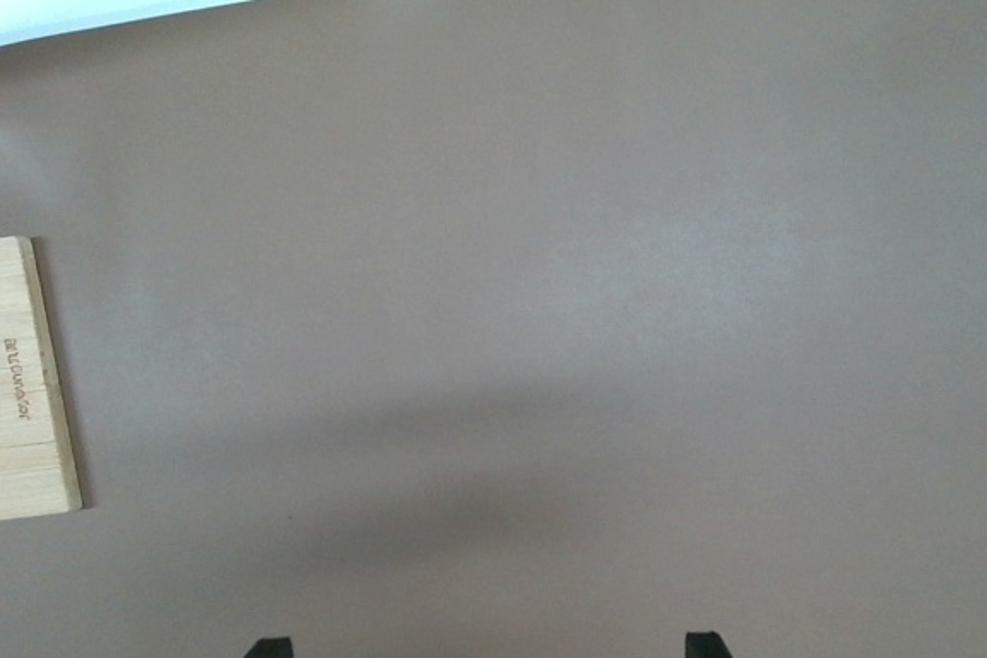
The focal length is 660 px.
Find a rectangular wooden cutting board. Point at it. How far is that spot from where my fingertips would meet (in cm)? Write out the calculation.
Where the fingertips would meet: at (494, 643), depth ≈ 16.4 cm
Rectangular wooden cutting board: at (29, 455), depth ≈ 56.2 cm
Forward = object depth - fingertip depth = 56.2 - 16.4 = 39.8 cm
Right of the fingertips ≈ -42.5 cm
Down from the fingertips ≈ -1.4 cm
Distance = √(forward² + right² + down²) = √(39.8² + (-42.5)² + (-1.4)²) = 58.2 cm
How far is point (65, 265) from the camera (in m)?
0.56
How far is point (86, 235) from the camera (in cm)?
55.6
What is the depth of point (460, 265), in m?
0.54
